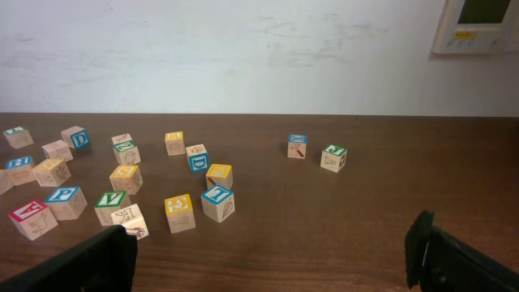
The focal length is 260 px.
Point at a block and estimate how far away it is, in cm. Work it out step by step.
Position in the image: (33, 219)
Opposite edges: (24, 205), (41, 233)
Size in pixels = √((41 − 24)² + (233 − 205)²) = 33 px
Physical size ≈ 4.0 cm
Depth = focal length × physical size / size in pixels = 260 × 4.0 / 33 = 31.5 cm
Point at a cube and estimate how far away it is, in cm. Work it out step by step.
Position in the image: (179, 207)
Opposite edges: (175, 196), (184, 229)
Size in pixels = √((184 − 175)² + (229 − 196)²) = 34 px
Physical size ≈ 4.1 cm
Depth = focal length × physical size / size in pixels = 260 × 4.1 / 34 = 31.4 cm
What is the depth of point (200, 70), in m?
0.594
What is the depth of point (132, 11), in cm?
54.0
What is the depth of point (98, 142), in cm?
52.5
